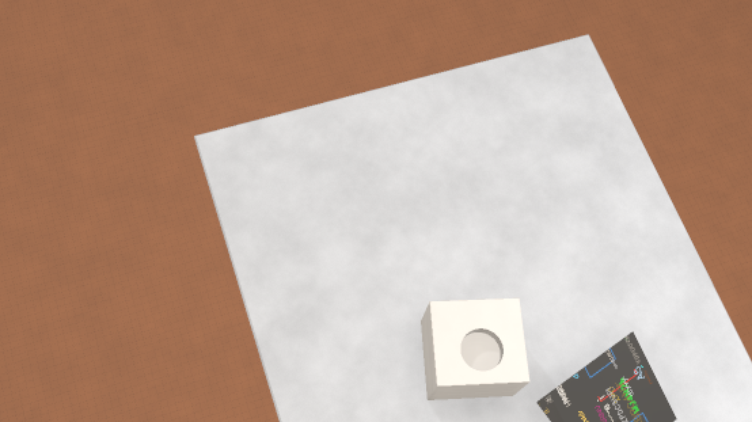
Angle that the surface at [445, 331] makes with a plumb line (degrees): 90°
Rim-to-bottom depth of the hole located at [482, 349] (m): 0.014 metres
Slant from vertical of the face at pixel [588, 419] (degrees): 63°
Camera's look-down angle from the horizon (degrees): 66°
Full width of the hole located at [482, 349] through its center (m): 0.043 metres
